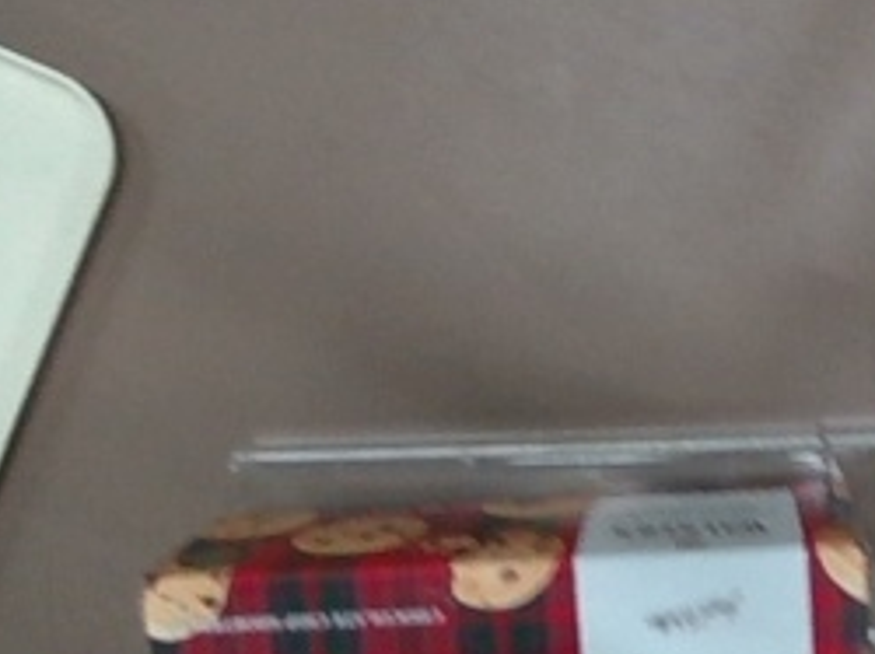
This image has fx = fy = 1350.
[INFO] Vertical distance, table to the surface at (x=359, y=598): 11.1 cm
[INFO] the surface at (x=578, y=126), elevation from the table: 0.0 cm
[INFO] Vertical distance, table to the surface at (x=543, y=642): 11.1 cm
